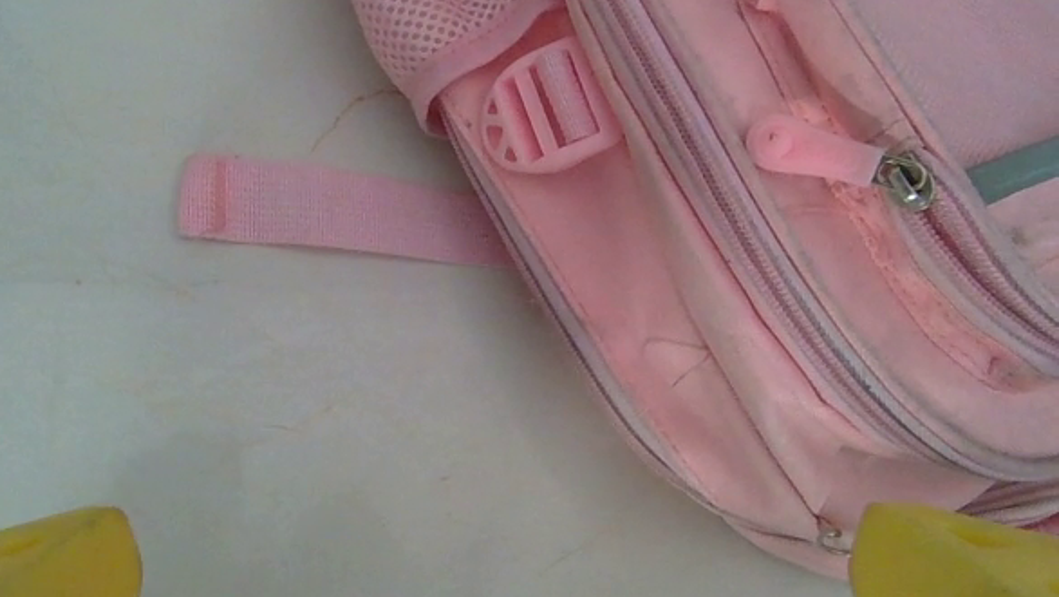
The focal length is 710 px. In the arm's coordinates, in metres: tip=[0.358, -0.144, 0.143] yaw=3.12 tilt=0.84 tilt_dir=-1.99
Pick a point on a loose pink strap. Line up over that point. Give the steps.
Loose pink strap: at (328, 207)
Going straight down, the gripper lands at: (321, 524)
Gap right in the image ≈ -0.004 m
Gap up in the image ≈ 0.095 m
Image right, in the arm's axes = (cos(yaw), sin(yaw)) = (cos(3.12), sin(3.12)) = (-1.000, 0.022)
Image up, in the arm's axes = (-sin(yaw), cos(yaw)) = (-0.022, -1.000)
Move = gap right · image right + gap up · image up = -0.004 · (-1.000, 0.022) + 0.095 · (-0.022, -1.000) = (0.002, -0.095) m
New position = tip + move = (0.358, -0.144) + (0.002, -0.095) = (0.360, -0.239) m
Distance to move = √(0.002² + (-0.095)²) = 0.095 m
Lined up before the move (within 0.02 m)? 0.095 ≥ 0.02, so no
